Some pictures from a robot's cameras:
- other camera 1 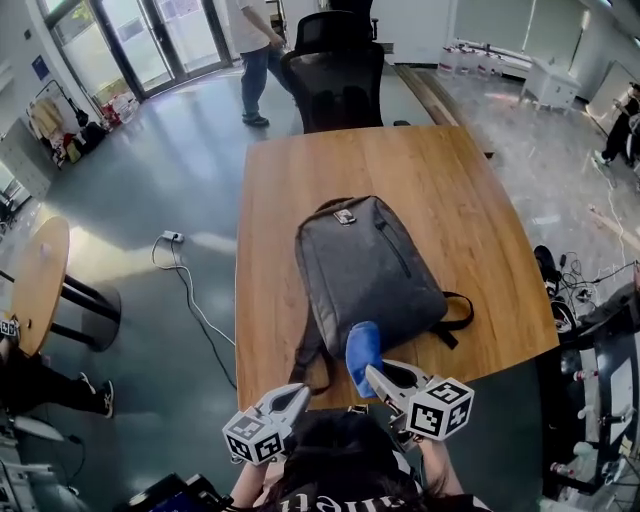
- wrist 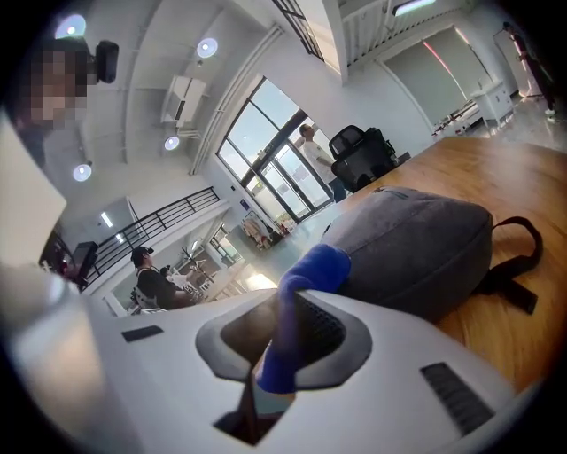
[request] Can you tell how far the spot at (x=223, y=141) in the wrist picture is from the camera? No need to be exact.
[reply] Roughly 4.7 m from the viewpoint.
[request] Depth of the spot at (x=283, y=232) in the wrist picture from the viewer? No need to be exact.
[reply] Estimated at 5.0 m.
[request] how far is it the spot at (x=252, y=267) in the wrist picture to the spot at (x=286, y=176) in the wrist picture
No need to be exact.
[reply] About 3.3 m, straight-line.
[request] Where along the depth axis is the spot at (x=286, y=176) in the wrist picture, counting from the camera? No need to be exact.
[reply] Estimated at 4.4 m.
